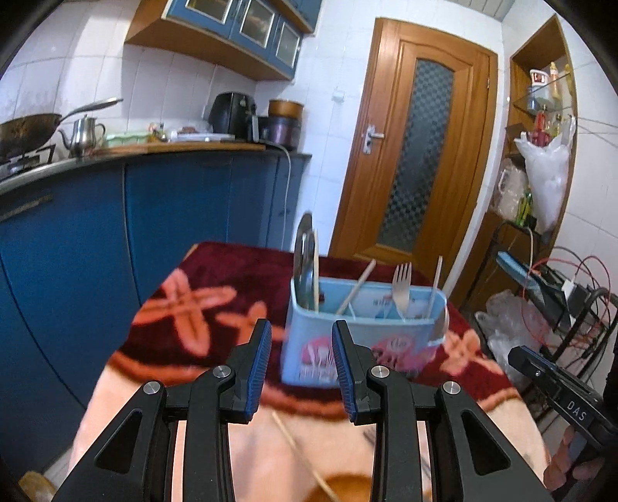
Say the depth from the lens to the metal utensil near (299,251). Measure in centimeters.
Maybe 23.4 cm.
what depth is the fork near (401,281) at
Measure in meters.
It's roughly 0.260 m from the lens.
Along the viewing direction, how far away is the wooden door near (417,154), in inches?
47.2 in.
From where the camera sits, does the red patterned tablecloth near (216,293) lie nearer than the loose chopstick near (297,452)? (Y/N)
N
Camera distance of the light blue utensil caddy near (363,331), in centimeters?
It's about 20.7 cm away.
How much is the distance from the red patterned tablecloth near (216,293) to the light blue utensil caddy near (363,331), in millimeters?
Close to 242 mm.
